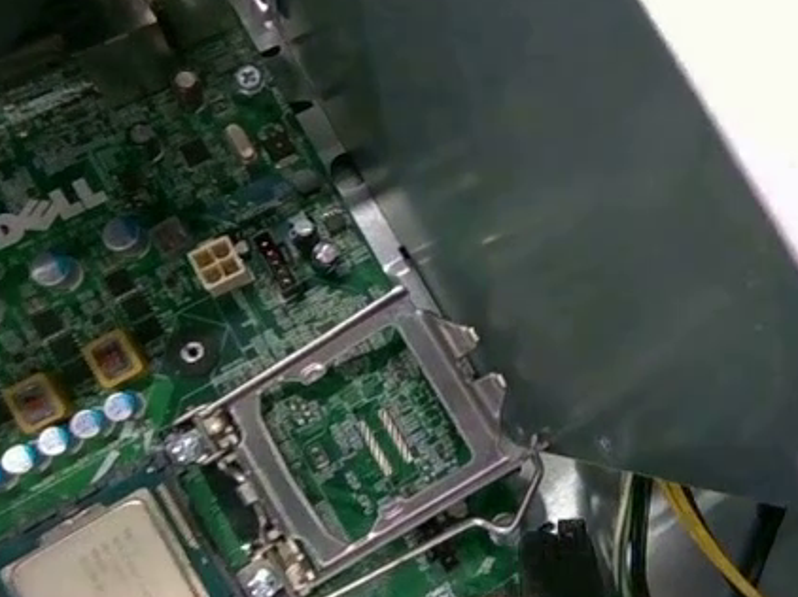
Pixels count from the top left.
Prompt: From the point of view of a person staring straight into this camera, is the chip located at column 116, row 361 toward their left or right?
(A) left
(B) right
Response: (B) right

Prompt: To drag the green board located at column 154, row 159 away from the centre of the photo, which way should it be pulled, right or left?
(A) left
(B) right
Response: (A) left

